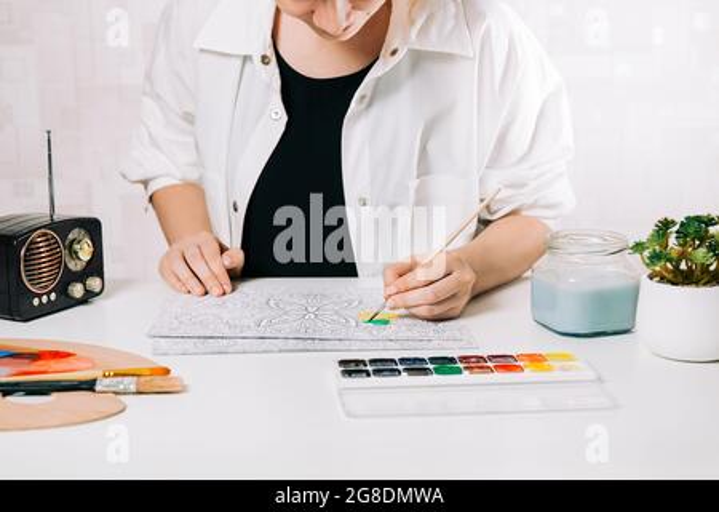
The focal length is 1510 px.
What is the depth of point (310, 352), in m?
1.323
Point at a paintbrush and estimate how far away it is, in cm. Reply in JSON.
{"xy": [448, 242], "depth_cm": 141.1}
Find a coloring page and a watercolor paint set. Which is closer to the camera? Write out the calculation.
Coloring page: pixel (293, 320), depth ≈ 139.6 cm
Watercolor paint set: pixel (468, 384), depth ≈ 124.0 cm
Depths: 124.0 < 139.6
Answer: watercolor paint set
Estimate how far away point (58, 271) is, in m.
1.439
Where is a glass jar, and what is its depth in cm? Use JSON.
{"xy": [585, 284], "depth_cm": 134.6}
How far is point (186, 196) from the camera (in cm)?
173.2
